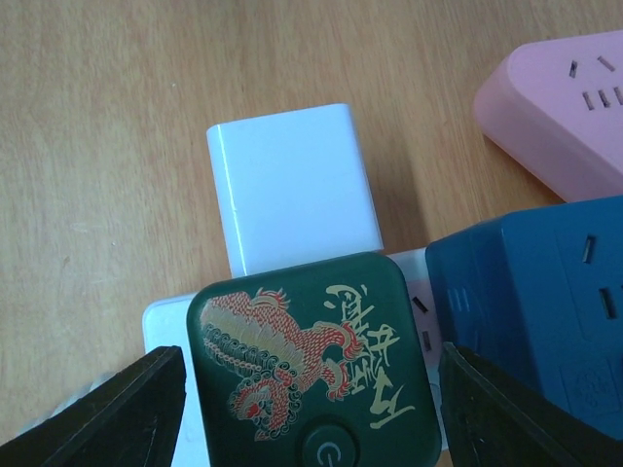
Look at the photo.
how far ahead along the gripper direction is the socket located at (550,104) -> 0.076 m
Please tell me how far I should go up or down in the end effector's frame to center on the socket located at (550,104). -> Up: 0.053 m
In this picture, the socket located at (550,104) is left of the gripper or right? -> Right
